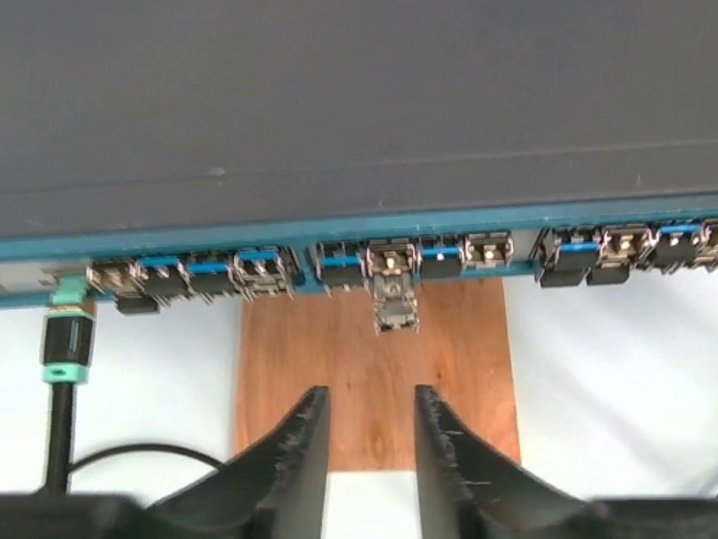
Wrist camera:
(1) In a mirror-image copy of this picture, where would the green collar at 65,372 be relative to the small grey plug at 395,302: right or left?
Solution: Right.
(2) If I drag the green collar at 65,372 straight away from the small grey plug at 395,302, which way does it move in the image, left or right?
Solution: Left.
